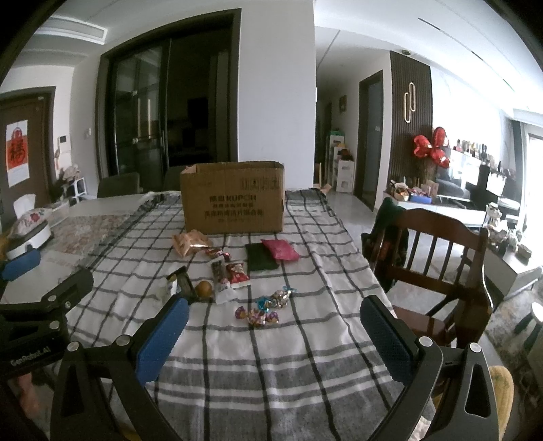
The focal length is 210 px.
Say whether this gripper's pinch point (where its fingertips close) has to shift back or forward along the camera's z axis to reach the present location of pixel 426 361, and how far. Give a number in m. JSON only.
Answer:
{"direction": "back", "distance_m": 0.081}

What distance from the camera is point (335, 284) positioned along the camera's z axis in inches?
12.54

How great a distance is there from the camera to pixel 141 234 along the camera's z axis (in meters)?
0.480

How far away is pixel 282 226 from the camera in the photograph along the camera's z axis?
48.8 cm

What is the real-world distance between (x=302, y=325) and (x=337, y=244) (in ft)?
0.778

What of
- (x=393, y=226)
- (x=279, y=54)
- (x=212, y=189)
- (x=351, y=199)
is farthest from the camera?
(x=351, y=199)

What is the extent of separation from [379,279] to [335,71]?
387.3cm

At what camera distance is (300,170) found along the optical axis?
157.7cm

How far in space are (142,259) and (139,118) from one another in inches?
72.98

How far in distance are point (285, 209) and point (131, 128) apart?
1892mm

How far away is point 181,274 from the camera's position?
312 millimetres

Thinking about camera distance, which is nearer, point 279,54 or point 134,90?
point 279,54

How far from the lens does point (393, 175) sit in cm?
226.0

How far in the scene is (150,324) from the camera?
7.1 centimetres

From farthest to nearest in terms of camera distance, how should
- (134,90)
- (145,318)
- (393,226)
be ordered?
(134,90), (393,226), (145,318)

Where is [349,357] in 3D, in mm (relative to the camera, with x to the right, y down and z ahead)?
(86, 141, 198)

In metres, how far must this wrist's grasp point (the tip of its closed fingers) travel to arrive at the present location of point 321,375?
0.134

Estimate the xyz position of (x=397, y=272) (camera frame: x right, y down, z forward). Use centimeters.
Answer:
(34.9, 10.9, 51.4)

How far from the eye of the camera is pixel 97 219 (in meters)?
0.597

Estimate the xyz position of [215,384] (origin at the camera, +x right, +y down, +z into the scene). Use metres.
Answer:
(-0.061, 0.155, 0.169)

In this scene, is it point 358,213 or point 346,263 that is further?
point 358,213

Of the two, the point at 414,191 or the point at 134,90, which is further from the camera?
the point at 414,191

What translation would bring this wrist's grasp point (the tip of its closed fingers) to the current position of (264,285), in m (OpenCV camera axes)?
(-0.017, 0.045, 0.192)

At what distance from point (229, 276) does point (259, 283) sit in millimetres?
48

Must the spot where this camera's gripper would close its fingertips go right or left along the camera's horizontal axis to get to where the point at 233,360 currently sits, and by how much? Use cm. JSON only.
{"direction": "left", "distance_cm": 4.7}

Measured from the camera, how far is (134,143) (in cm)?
154.8

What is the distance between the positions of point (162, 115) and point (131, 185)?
38.63 inches
